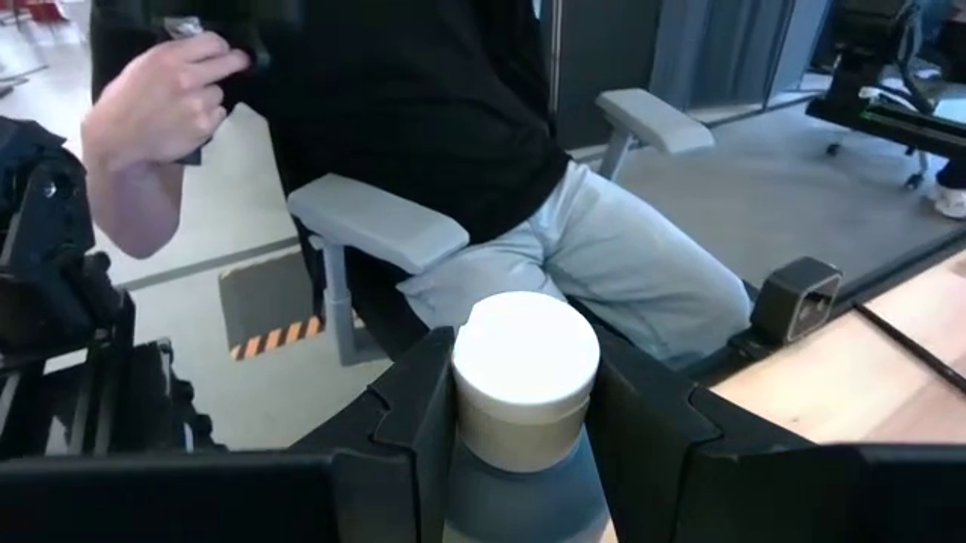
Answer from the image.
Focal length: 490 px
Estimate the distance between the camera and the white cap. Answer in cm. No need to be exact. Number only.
9
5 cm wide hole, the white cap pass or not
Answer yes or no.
Yes
